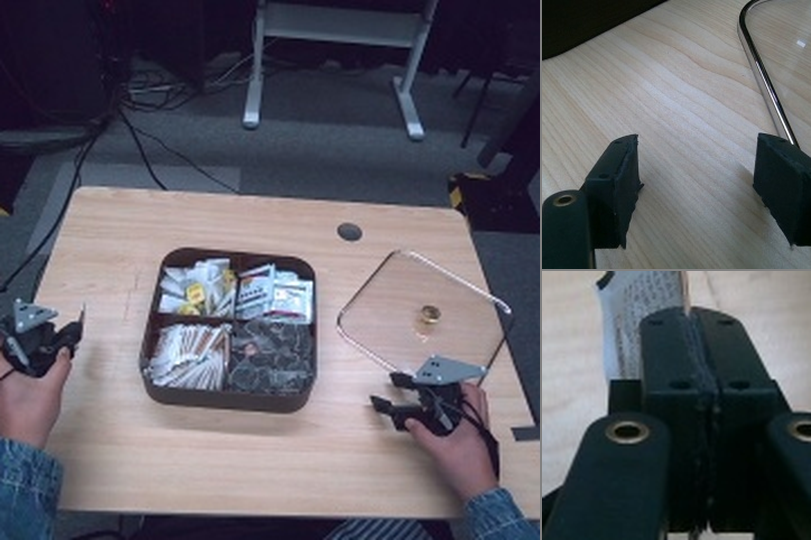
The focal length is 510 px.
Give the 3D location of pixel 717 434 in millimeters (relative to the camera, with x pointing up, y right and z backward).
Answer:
(-5, 7, -88)

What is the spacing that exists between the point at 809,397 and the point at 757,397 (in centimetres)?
10.8

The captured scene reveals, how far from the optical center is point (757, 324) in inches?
7.98

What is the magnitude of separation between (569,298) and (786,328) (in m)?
0.09

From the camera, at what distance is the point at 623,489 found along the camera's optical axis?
0.07m

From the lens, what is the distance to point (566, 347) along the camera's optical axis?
7.40 inches

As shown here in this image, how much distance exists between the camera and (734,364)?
3.72 inches

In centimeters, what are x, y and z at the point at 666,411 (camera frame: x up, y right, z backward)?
(-0.1, -0.2, -8.6)

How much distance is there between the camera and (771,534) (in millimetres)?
86

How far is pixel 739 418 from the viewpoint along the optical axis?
8.7cm

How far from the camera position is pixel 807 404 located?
187mm

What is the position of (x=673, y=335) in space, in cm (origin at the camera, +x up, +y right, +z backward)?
(1.5, -0.1, -10.5)

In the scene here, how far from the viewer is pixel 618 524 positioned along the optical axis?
6.1cm

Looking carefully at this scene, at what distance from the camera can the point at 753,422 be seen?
0.09 m

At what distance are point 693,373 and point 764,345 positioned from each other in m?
0.11

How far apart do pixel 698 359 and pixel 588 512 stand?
0.04m
